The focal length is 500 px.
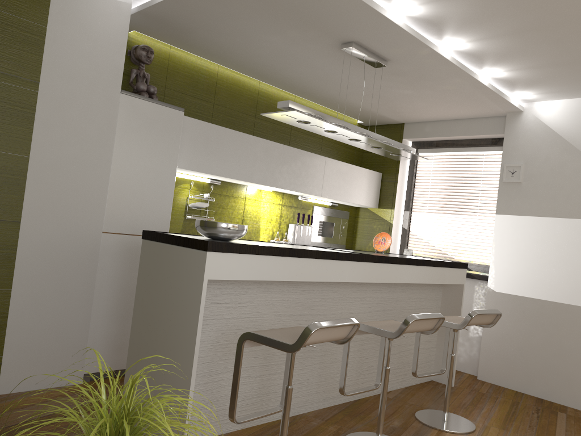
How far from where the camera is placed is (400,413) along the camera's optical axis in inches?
145

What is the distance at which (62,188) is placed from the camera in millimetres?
3326

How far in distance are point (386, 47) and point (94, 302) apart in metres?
2.80

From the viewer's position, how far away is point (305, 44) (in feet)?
12.7

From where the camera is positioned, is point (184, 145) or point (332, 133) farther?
point (184, 145)

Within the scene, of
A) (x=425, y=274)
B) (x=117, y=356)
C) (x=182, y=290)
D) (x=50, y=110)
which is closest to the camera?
(x=182, y=290)

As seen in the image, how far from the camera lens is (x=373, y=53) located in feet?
12.7

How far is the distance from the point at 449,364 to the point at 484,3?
2.43m

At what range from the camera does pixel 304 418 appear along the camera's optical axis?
3375 millimetres

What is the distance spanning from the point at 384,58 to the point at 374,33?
0.48m

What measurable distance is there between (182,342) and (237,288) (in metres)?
0.49

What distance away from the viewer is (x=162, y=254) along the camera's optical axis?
9.27ft

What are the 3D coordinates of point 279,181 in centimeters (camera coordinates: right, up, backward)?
(-11, 35, -491)

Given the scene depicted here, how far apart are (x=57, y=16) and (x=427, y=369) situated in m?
4.12

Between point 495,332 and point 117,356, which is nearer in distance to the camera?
point 117,356

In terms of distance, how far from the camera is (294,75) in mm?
4672

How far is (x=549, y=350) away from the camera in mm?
4552

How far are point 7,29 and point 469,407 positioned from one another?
13.9 feet

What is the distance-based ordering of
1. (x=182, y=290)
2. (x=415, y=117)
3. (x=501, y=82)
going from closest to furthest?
(x=182, y=290)
(x=501, y=82)
(x=415, y=117)

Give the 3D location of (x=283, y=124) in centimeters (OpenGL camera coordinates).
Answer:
(-8, 100, -536)

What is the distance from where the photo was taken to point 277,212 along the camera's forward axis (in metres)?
5.39

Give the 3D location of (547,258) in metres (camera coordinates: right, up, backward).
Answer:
(2.37, -0.37, -4.64)

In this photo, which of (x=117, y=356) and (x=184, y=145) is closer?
(x=117, y=356)
